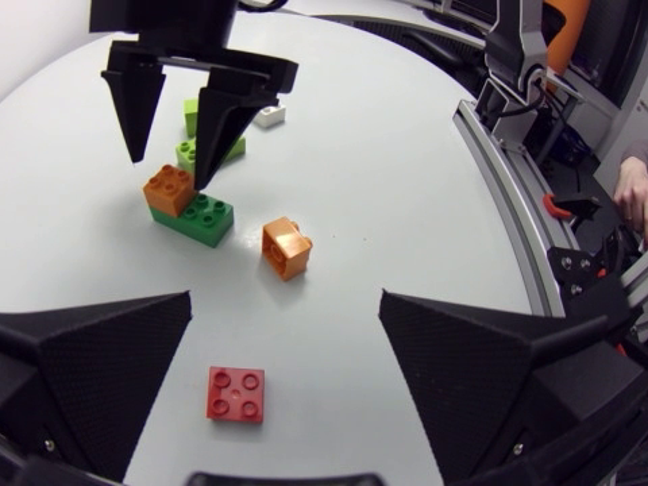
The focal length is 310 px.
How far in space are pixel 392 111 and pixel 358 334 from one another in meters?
0.321

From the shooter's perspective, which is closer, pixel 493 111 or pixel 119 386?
pixel 119 386

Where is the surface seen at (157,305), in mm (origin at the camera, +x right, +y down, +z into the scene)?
(-49, 20, 81)

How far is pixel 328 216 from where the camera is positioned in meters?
0.264

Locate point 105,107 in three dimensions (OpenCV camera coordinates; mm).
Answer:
(-296, -185, 312)

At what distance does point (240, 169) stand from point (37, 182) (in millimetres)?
240

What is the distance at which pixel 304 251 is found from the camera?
0.202 metres

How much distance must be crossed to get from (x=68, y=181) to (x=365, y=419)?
0.343m

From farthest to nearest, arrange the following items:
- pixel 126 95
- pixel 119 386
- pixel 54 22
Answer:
pixel 54 22 → pixel 126 95 → pixel 119 386

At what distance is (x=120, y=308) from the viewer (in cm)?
6.6

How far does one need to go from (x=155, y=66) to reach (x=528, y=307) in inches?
15.30

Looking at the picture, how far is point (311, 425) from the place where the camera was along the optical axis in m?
0.165

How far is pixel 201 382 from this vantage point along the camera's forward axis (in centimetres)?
16.7

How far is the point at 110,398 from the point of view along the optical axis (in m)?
0.053

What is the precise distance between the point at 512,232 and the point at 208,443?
1.083 ft

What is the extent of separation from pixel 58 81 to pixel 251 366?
0.608m

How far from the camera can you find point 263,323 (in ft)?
0.653

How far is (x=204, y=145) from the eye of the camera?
6.83 inches

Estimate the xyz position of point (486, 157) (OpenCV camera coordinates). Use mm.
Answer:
(215, -105, 348)

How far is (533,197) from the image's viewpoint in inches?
11.11

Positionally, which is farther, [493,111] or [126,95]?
[493,111]

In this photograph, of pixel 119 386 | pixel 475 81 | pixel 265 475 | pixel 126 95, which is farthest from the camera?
pixel 475 81
